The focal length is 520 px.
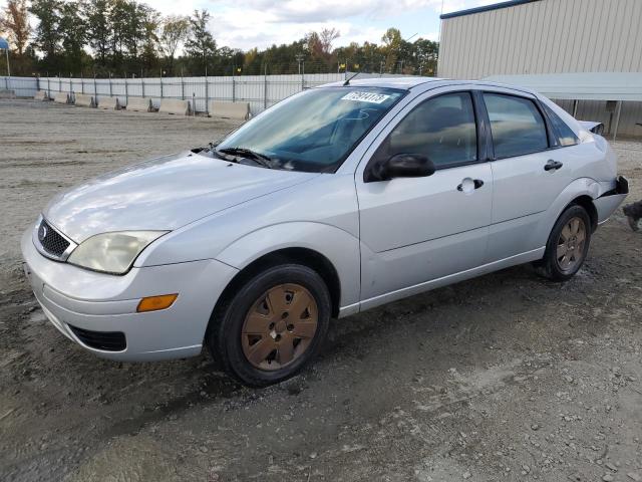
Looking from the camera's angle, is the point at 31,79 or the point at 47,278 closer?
the point at 47,278

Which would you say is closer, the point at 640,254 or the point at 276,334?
the point at 276,334

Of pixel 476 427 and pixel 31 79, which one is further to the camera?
pixel 31 79

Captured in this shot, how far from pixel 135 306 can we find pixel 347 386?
1.28 m

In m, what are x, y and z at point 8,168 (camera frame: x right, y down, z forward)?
(-5.84, -1.36, 9.80)

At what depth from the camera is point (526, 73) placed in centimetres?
2538

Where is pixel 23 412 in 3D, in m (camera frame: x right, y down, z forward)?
(-1.52, 0.87, 2.68)

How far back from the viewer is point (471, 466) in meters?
2.39

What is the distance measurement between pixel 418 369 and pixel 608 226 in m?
4.61

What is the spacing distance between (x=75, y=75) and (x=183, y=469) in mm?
87397

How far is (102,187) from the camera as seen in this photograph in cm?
311

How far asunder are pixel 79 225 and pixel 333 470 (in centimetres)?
174

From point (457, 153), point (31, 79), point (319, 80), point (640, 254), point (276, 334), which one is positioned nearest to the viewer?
point (276, 334)

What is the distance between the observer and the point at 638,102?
20766mm

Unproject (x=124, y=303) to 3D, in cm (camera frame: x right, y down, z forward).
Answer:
(-91, 29, 242)

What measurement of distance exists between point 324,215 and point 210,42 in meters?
84.3

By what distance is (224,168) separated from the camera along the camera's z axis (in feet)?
10.6

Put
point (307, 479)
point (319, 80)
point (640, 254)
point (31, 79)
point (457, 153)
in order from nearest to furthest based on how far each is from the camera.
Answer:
point (307, 479) → point (457, 153) → point (640, 254) → point (319, 80) → point (31, 79)

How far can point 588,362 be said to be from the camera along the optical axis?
3318 millimetres

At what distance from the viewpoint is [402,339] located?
360cm

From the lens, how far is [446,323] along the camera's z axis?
3.84 m

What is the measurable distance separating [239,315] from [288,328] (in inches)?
14.2

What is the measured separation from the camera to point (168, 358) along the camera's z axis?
8.61 feet
